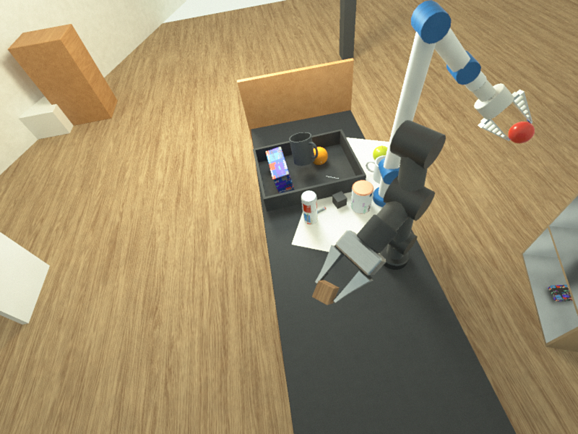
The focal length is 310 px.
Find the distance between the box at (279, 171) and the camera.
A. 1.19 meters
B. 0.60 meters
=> A. 1.19 meters
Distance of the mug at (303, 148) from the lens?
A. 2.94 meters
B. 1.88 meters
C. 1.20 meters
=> C. 1.20 meters
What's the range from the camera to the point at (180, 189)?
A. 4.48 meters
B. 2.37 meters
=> B. 2.37 meters
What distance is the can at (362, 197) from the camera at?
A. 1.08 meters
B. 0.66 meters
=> A. 1.08 meters
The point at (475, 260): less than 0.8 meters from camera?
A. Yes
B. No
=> B. No
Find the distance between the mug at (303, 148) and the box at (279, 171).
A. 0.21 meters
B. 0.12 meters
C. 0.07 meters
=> B. 0.12 meters
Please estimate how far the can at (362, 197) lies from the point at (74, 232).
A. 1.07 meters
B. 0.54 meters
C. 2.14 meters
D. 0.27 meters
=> C. 2.14 meters
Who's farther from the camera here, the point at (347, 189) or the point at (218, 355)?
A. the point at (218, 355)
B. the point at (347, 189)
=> A. the point at (218, 355)
